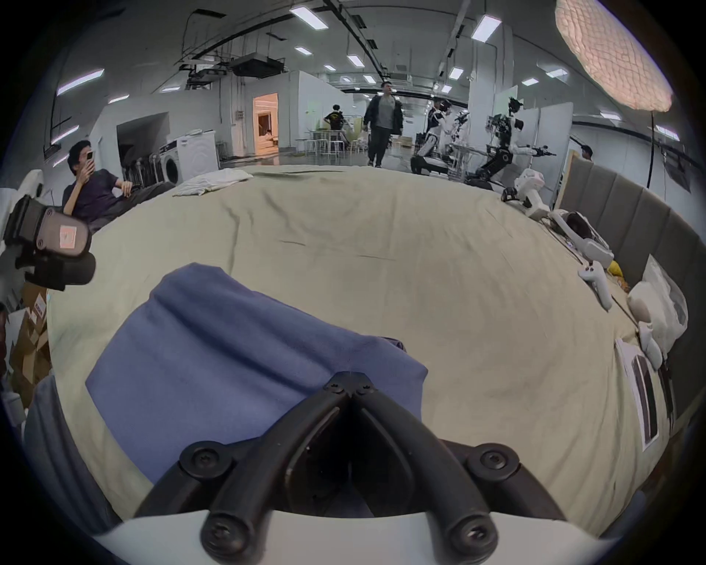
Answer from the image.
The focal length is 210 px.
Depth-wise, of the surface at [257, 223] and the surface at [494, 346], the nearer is the surface at [494, 346].
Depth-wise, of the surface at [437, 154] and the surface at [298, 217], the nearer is the surface at [298, 217].
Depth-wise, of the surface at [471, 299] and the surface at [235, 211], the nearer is the surface at [471, 299].
